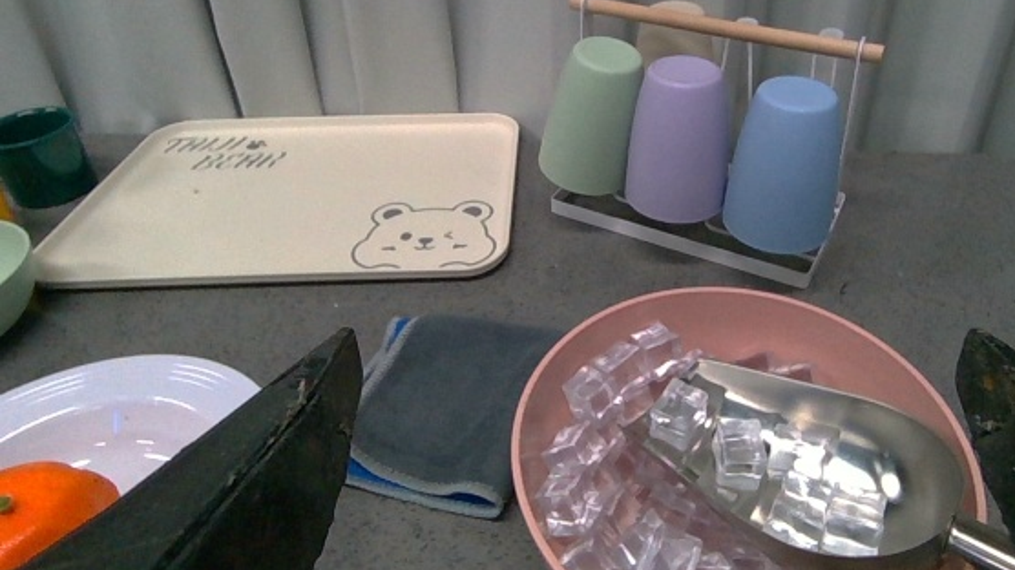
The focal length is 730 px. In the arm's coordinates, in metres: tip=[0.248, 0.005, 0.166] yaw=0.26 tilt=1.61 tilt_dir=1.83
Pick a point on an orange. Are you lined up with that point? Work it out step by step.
Orange: pixel (46, 496)
Spot straight below the gripper: below the image
Error right in the image: about -0.266 m
Error up in the image: about 0.151 m
Image right, in the arm's axes = (cos(yaw), sin(yaw)) = (cos(0.26), sin(0.26)) = (0.966, 0.257)
Image up, in the arm's axes = (-sin(yaw), cos(yaw)) = (-0.257, 0.966)
Move = error right * image right + error up * image up = -0.266 * (0.966, 0.257) + 0.151 * (-0.257, 0.966) = (-0.296, 0.078) m
Goal = tip + move = (0.248, 0.005) + (-0.296, 0.078) = (-0.048, 0.083) m
Distance to move = sqrt((-0.296)^2 + 0.078^2) = 0.306 m
Lined up (within 0.02 m)? 0.306 >= 0.02, so no
